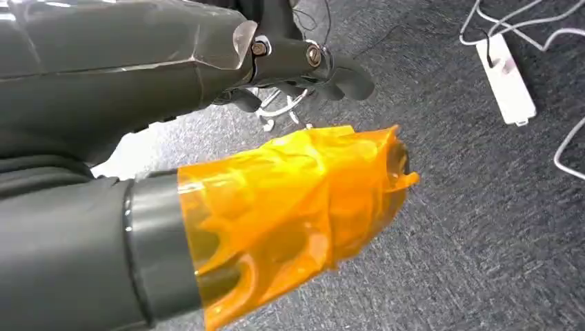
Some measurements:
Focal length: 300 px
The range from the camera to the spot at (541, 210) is 52.1 cm.
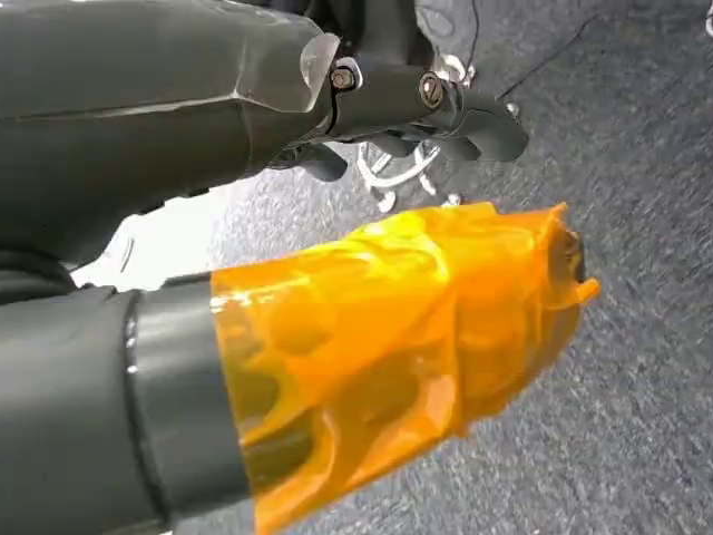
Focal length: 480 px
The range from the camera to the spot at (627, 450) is 55.5 cm.
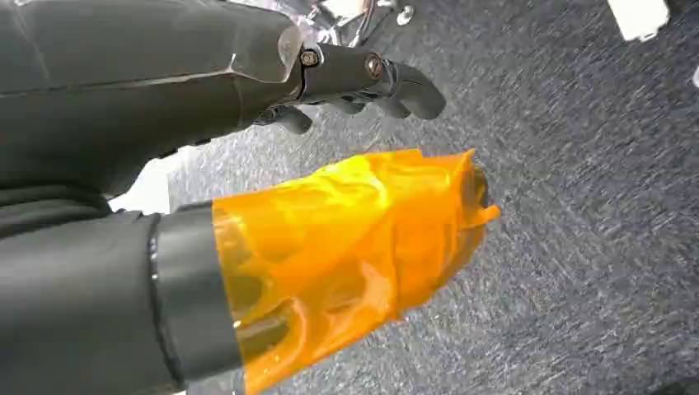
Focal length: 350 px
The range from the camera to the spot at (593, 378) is 49.6 cm.
